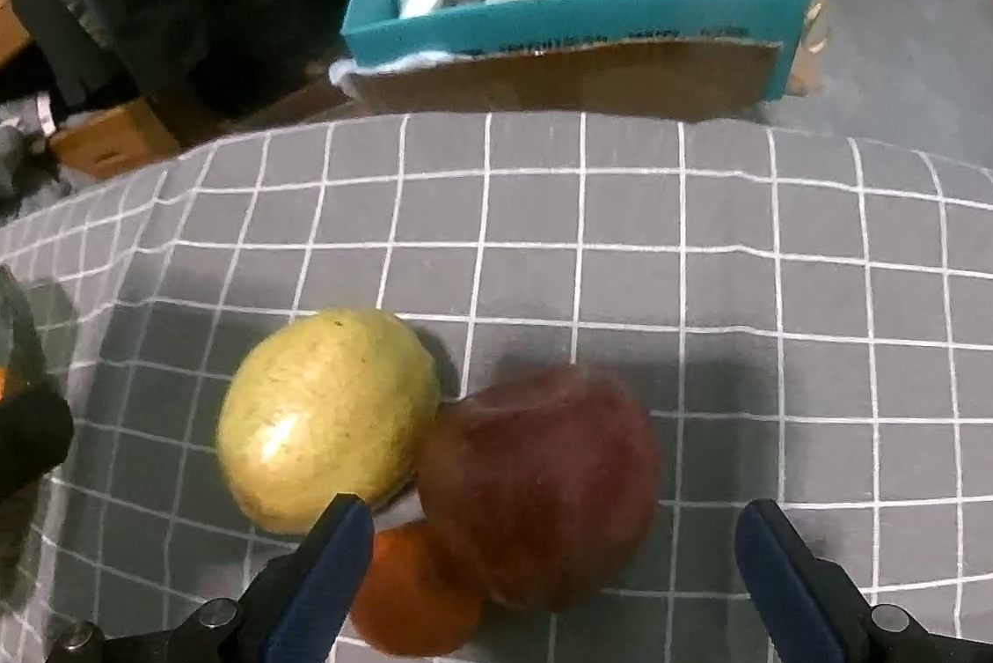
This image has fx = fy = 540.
Which way in the image would the apple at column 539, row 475 need to slide to cover the yellow fruit at column 329, row 408, right or left?
Answer:
left
Would denying that the apple is to the left of the yellow fruit at column 329, row 408 be a mistake?
Answer:
no
Suppose the teal bin at column 769, row 11 gets bumped leftward in the photo. Does that move it toward the centre?
Answer:
yes
Pushing it away from the image centre, which direction does the teal bin at column 769, row 11 go: left or right?
Answer:
right
